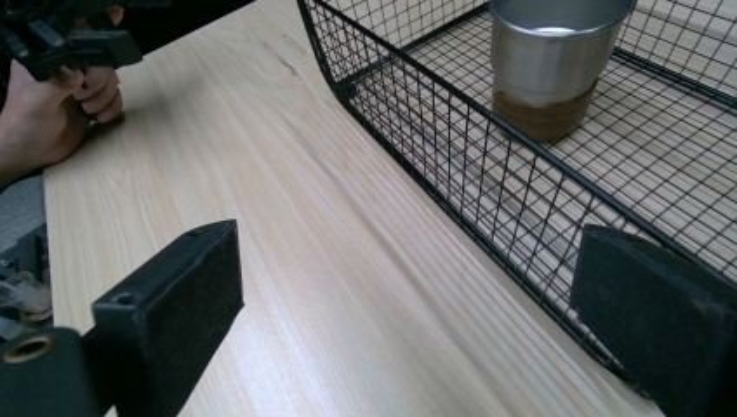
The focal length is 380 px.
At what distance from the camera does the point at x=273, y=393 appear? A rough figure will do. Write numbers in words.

twenty-one centimetres

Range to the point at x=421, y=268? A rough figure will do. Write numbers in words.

twenty-four centimetres

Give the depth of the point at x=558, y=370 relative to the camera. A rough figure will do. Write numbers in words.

nineteen centimetres

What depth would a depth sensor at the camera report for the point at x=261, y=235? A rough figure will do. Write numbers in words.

twenty-eight centimetres

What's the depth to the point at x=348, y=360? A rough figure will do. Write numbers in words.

twenty-two centimetres

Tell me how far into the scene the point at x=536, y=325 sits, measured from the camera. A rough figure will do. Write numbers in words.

twenty-one centimetres

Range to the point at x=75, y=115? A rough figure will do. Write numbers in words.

thirty-six centimetres

